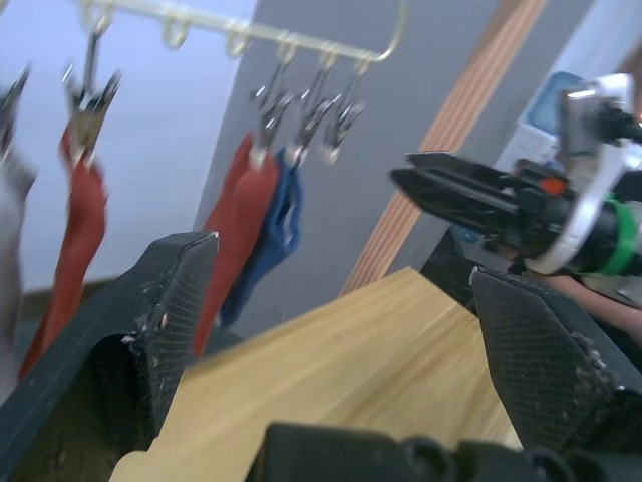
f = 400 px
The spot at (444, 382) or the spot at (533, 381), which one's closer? The spot at (533, 381)
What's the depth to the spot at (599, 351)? 6 cm
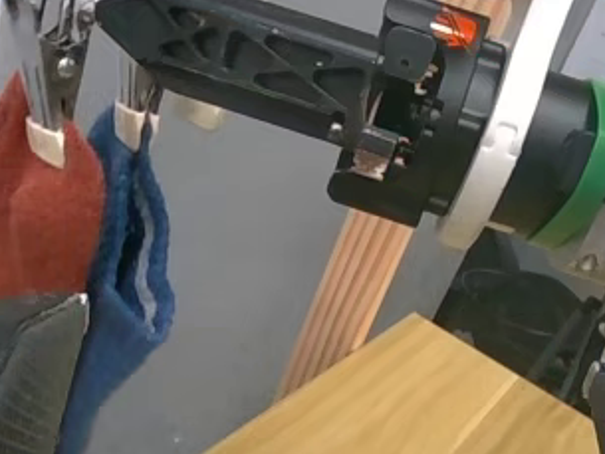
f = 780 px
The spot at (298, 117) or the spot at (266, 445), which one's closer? The spot at (298, 117)
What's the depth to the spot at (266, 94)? 22 cm
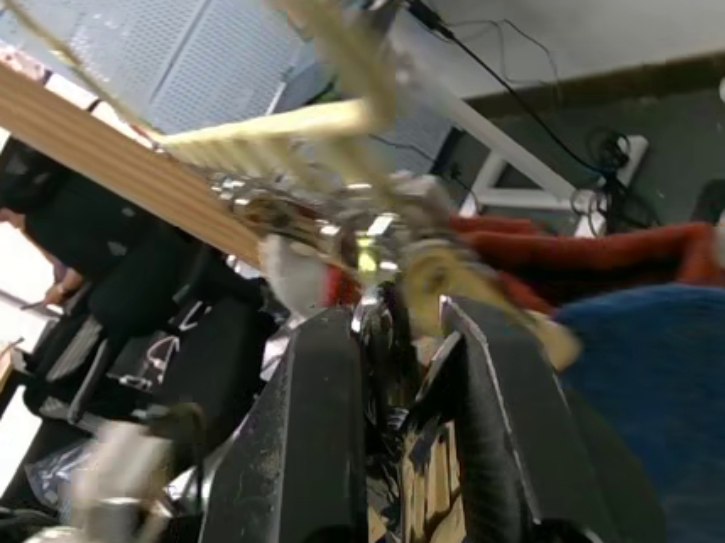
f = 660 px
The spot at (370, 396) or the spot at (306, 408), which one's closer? The spot at (306, 408)
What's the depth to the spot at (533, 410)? 7 cm
